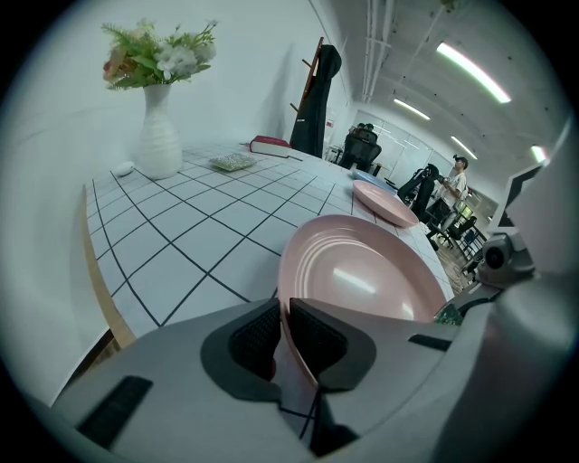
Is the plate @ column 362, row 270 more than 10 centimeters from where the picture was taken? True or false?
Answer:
true
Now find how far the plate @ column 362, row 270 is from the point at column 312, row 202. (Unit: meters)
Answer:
approx. 0.176 meters
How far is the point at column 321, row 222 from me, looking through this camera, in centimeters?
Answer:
approx. 17.5 centimeters
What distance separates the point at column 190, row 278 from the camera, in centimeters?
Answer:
approx. 11.4 centimeters
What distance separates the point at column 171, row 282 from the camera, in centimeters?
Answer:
approx. 10.4 centimeters
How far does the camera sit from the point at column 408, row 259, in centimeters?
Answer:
approx. 17.3 centimeters
